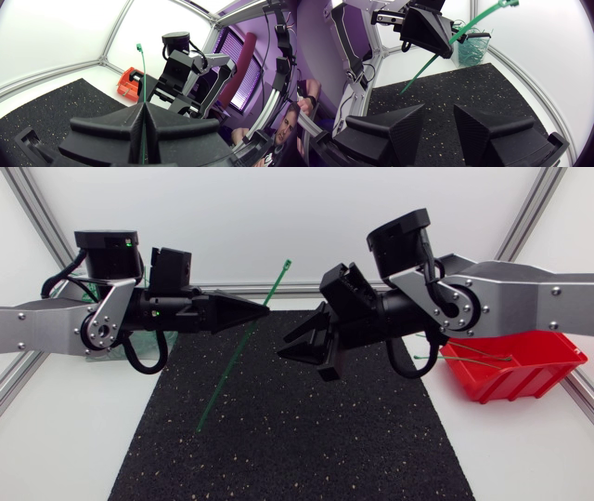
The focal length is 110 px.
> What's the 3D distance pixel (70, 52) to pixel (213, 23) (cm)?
Straight line: 102.6 cm.
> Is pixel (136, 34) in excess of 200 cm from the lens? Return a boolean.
False
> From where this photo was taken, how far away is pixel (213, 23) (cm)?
Roughly 63.7 cm.
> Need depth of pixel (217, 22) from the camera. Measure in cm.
I'd say 59.0 cm.
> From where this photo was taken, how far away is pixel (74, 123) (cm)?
Around 3.6 cm.
